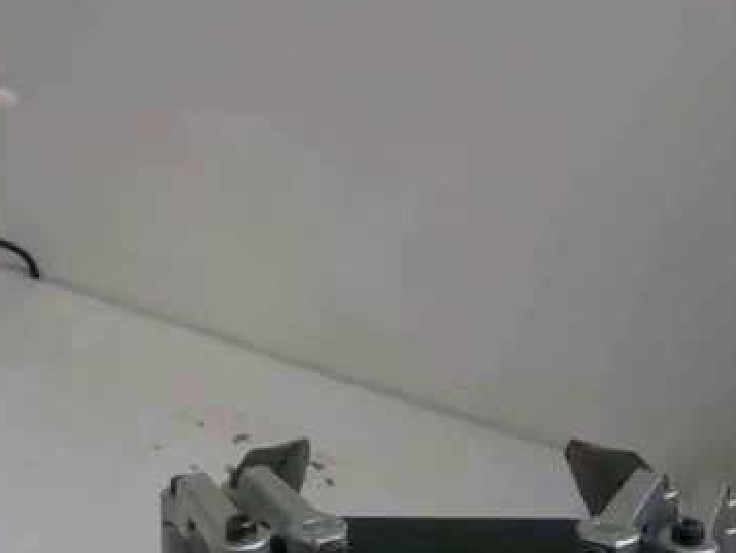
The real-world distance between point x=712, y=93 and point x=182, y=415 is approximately 45.2 cm.
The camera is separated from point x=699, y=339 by 53.8 cm.
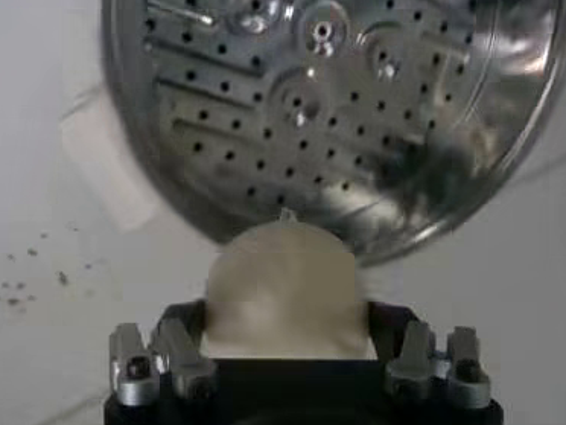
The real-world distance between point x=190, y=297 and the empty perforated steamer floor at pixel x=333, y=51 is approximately 33.3 cm.
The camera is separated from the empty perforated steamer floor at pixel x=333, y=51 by 35.8 cm.
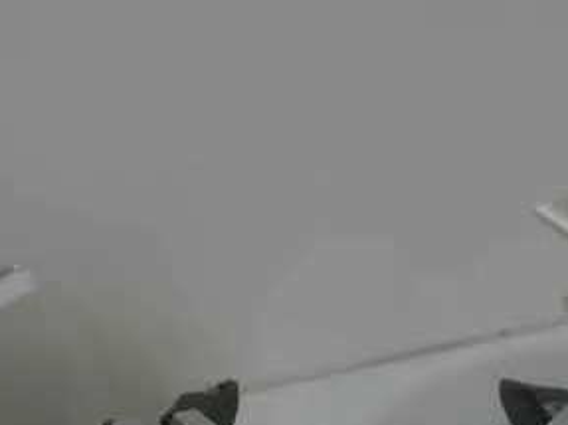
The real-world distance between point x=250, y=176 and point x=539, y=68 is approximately 32.1 cm.
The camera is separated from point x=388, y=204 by 69.8 cm.
